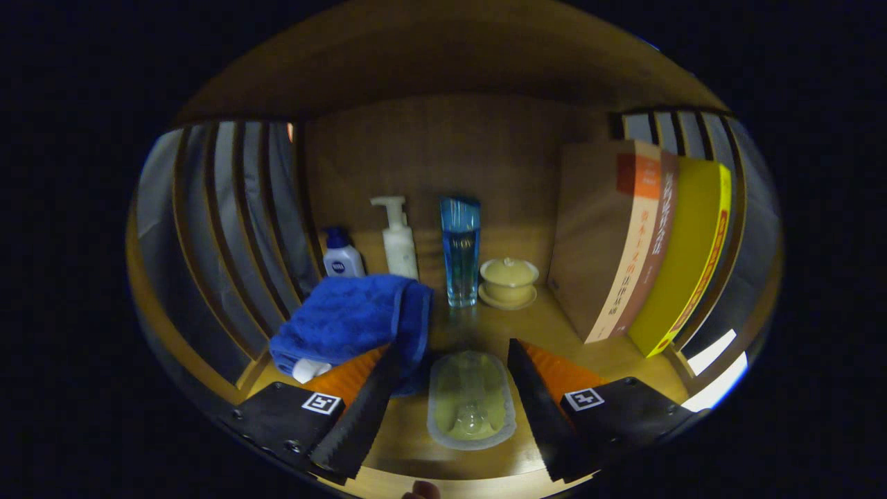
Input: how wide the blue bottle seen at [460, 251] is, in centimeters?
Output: 5.0 cm
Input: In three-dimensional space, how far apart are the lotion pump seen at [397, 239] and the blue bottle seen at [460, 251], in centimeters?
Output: 10.0 cm
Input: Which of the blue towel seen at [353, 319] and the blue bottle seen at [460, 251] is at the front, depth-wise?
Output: The blue towel
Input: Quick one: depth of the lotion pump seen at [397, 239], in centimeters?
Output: 33.5 cm
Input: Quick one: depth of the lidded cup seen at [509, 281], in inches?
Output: 12.1 in
